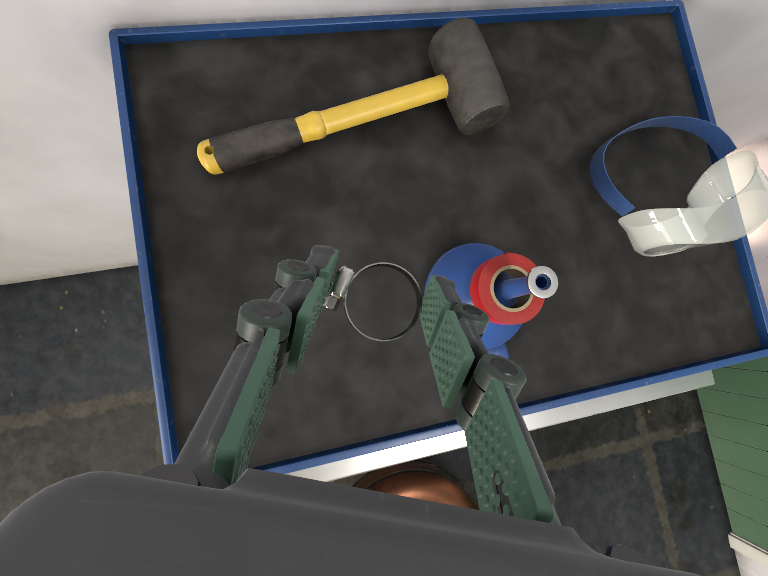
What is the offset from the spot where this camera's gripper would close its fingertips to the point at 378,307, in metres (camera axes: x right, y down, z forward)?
(-0.004, 0.015, 0.200)

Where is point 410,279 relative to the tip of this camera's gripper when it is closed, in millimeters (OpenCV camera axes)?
(17, -10, 27)

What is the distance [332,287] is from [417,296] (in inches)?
1.89

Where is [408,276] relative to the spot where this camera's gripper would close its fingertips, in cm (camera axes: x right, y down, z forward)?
(1.6, -1.2, 2.6)

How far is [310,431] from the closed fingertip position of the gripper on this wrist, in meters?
0.235

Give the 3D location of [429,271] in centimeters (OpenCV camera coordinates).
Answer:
(4.9, -1.8, 38.2)

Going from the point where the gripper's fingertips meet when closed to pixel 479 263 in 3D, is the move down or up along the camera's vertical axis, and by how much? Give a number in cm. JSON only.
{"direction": "up", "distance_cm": 3.0}

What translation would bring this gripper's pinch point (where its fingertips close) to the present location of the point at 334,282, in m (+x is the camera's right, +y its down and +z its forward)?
(-0.024, -0.008, 0.014)

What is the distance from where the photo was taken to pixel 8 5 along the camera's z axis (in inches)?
12.49

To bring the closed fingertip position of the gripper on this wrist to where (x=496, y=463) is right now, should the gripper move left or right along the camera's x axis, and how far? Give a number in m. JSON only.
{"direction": "right", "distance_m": 0.031}

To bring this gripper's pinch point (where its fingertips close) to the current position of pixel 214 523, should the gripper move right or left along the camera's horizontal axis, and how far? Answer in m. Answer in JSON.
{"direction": "left", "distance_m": 0.016}

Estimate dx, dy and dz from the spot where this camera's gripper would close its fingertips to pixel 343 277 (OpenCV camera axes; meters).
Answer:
(-0.019, -0.011, 0.014)

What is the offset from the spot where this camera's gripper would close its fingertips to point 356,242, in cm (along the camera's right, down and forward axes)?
(-2.7, -5.4, 20.5)

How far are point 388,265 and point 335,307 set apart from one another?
0.121 ft

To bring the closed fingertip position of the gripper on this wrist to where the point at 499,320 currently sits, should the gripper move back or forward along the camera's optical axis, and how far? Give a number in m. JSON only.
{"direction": "forward", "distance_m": 0.132}

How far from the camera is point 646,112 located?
443 mm

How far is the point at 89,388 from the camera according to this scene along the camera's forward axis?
117.7cm

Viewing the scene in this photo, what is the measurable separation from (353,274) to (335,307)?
0.020m

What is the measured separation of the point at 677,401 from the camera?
146.6 cm

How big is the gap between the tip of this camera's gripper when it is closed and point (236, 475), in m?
0.108
